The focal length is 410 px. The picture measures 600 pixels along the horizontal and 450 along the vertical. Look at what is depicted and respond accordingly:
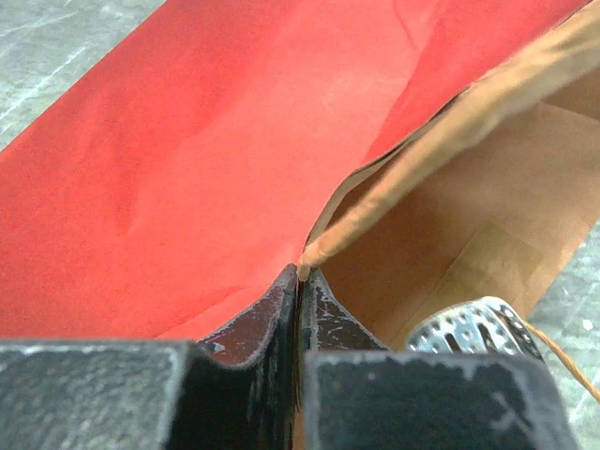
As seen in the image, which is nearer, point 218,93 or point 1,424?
point 1,424

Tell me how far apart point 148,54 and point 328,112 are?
6.13 inches

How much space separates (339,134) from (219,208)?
0.106m

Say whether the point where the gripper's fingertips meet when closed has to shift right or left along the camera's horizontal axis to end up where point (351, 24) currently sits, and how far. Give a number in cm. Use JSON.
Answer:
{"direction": "right", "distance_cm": 4.0}

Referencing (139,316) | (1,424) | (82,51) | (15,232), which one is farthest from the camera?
(82,51)

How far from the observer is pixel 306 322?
9.6 cm

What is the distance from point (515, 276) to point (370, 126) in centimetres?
14.7

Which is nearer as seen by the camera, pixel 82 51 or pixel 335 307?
pixel 335 307

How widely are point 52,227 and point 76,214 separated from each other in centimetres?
2.0

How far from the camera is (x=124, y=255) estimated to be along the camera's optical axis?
0.297m

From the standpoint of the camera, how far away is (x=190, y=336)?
271mm

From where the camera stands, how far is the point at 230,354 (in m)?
0.074

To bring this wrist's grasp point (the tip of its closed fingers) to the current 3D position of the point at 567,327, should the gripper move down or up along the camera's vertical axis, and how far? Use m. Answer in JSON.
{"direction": "down", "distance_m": 0.062}

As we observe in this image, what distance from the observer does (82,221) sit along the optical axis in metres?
0.306

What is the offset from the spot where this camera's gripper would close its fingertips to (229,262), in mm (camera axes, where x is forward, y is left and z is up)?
(138, 51, -8)

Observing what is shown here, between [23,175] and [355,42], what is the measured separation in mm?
281

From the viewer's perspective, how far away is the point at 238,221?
296mm

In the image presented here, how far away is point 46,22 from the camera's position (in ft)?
1.282

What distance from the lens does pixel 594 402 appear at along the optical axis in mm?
292

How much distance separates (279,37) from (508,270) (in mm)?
244

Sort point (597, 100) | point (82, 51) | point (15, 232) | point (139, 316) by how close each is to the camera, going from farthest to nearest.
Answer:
point (82, 51) > point (15, 232) > point (139, 316) > point (597, 100)

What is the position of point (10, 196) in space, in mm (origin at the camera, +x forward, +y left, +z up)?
(319, 222, 22)

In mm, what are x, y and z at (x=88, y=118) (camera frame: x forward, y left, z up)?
(326, 167, 84)

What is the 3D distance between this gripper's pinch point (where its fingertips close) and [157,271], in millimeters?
175

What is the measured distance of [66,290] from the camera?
293 millimetres

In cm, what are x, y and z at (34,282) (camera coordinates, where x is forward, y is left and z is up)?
(29.8, 19.1, -4.2)

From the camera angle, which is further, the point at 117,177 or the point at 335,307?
the point at 117,177
